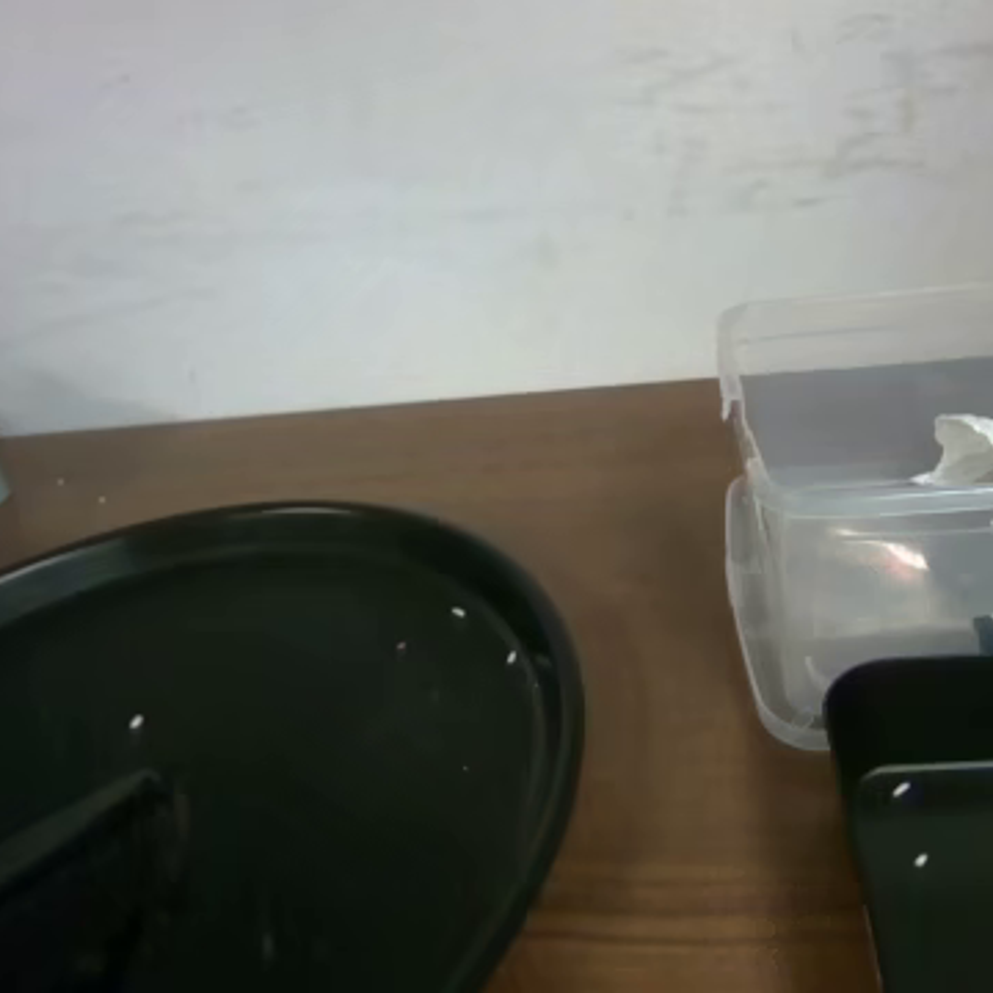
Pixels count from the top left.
- If I'm looking through this camera, how far away is the shallow black tray at (x=249, y=693), in mm?
= 375
- Does the end effector need a leftward or rightward shift to align with the shallow black tray at (x=249, y=693)?
= left
